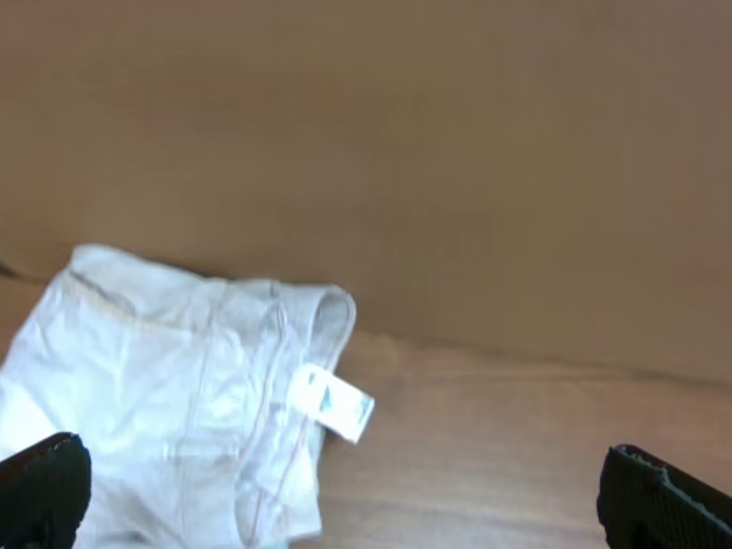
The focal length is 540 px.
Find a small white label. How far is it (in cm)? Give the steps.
Position in the image: (330, 399)
Opposite edges: (294, 379), (366, 422)
Size in pixels = sqrt((366 - 294)**2 + (422 - 379)**2) = 84 px
Physical size ~ 6.9 cm
Depth = focal length * physical size / size in pixels = 540 * 6.9 / 84 = 44.4 cm
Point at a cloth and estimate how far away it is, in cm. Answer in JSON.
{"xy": [157, 350], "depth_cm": 43.8}
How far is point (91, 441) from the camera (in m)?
0.387
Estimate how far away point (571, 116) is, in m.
0.283
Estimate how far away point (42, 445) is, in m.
0.085
